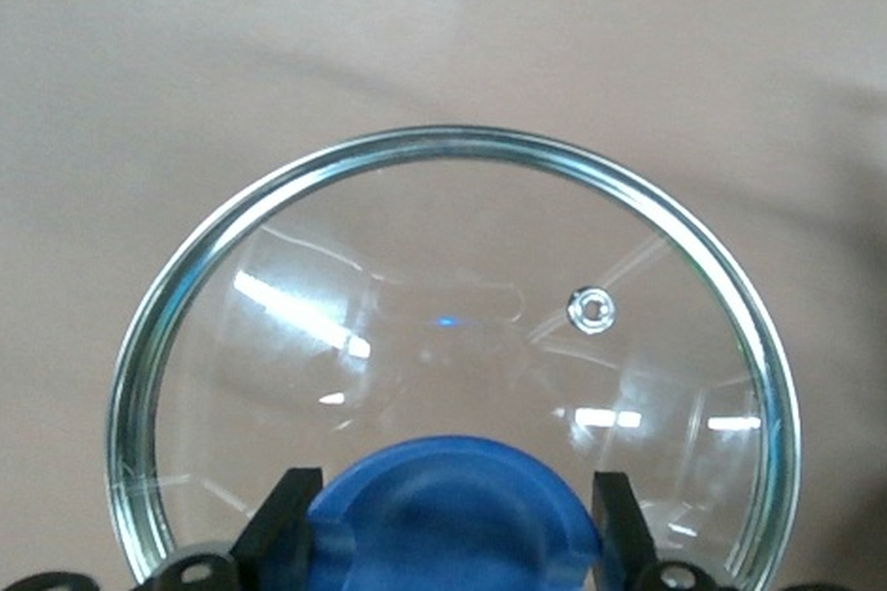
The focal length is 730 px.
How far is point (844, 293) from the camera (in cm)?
34.1
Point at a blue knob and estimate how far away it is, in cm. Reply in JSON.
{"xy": [450, 550], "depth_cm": 14.1}
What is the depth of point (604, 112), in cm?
33.7
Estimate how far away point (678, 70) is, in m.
0.33
